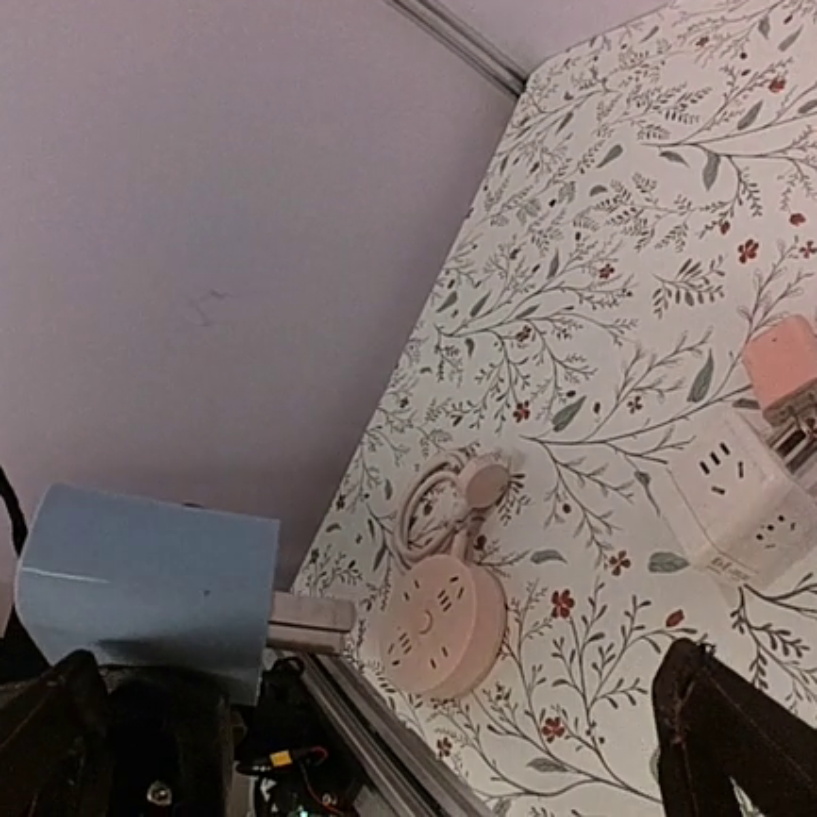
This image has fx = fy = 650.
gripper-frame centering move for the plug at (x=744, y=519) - right 15.6 cm and down 7.2 cm
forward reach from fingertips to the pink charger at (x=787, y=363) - 18.5 cm
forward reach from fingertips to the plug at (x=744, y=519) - 12.2 cm
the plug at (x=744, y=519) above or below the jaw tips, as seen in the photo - above
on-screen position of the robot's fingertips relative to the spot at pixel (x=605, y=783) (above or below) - above
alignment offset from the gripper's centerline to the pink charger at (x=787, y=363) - right 20.7 cm and down 2.9 cm
